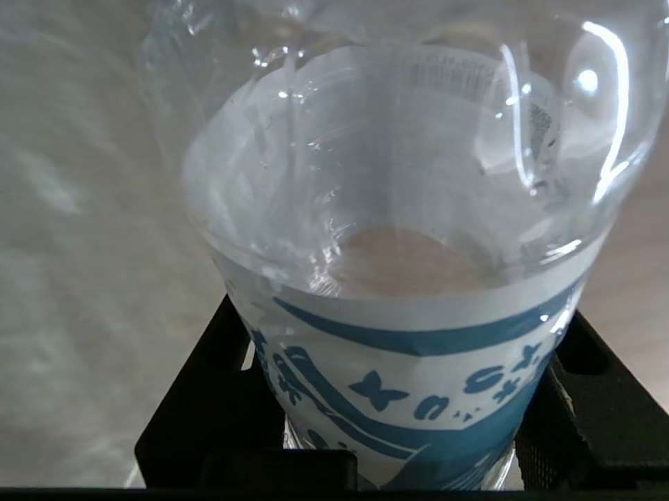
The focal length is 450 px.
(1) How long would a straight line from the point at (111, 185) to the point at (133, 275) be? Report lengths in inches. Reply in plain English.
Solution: The point at (111, 185) and the point at (133, 275) are 2.5in apart.
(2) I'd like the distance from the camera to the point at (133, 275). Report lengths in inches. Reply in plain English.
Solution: The range from the camera to the point at (133, 275) is 11.6in.
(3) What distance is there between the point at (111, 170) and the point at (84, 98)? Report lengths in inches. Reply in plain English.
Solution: The actual distance between the point at (111, 170) and the point at (84, 98) is close to 2.0in.
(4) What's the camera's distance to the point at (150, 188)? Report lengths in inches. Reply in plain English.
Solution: The estimated depth of the point at (150, 188) from the camera is 13.4in.
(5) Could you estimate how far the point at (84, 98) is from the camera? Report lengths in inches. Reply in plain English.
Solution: Judging by eye, the point at (84, 98) is 12.2in from the camera.
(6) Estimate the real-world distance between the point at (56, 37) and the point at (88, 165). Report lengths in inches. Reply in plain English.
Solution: The point at (88, 165) lies at a distance from the point at (56, 37) of about 3.7in.
